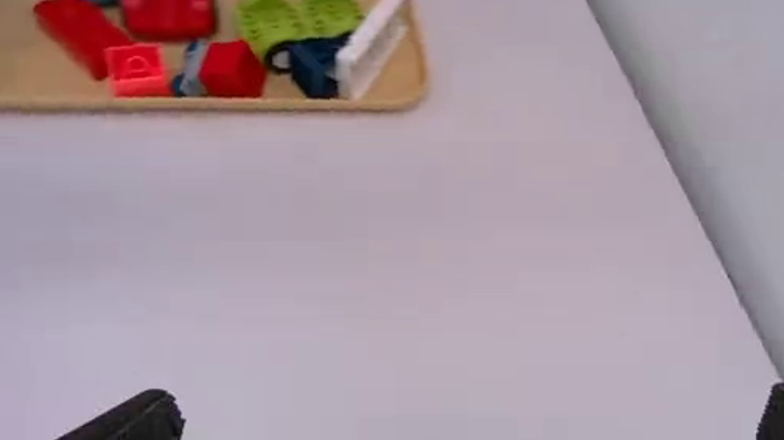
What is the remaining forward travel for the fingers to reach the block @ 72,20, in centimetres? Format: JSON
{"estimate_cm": 34.1}

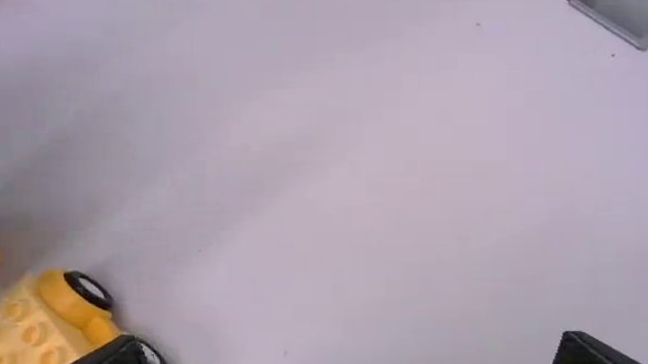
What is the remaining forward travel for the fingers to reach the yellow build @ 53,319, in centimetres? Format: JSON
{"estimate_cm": 7.7}

